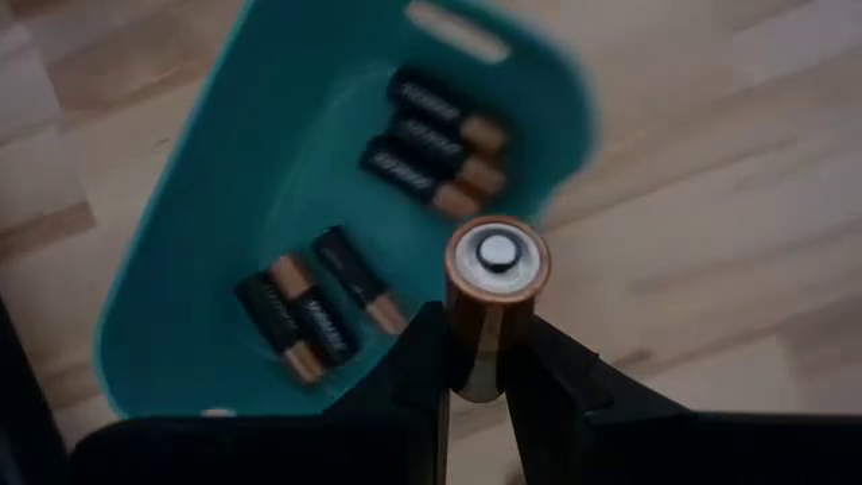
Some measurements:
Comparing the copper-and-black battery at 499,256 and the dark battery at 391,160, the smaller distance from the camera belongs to the copper-and-black battery.
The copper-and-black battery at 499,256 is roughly fifteen millimetres across.
